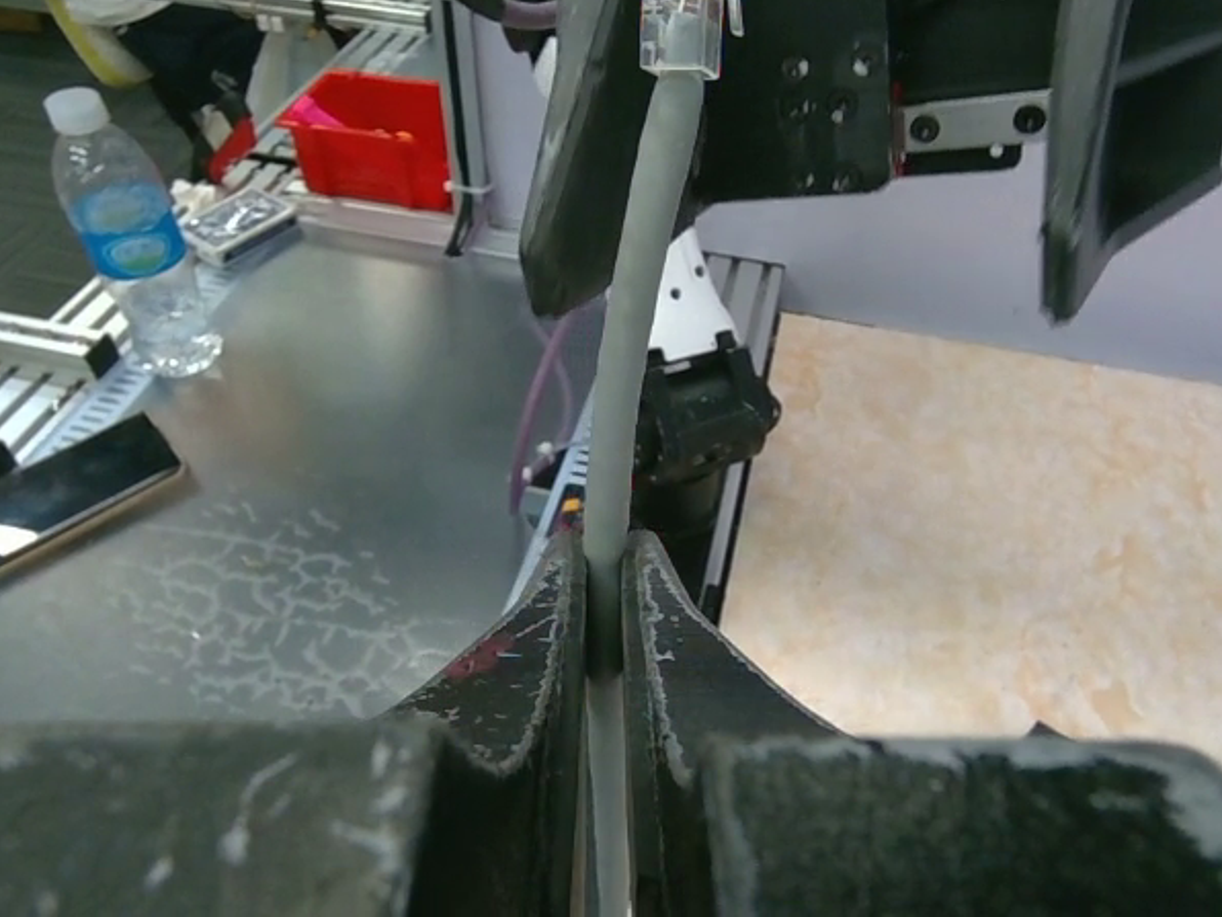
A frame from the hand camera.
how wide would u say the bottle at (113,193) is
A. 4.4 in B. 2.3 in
B
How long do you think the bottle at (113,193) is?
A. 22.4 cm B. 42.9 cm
A
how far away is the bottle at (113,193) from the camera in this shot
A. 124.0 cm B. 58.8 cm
B
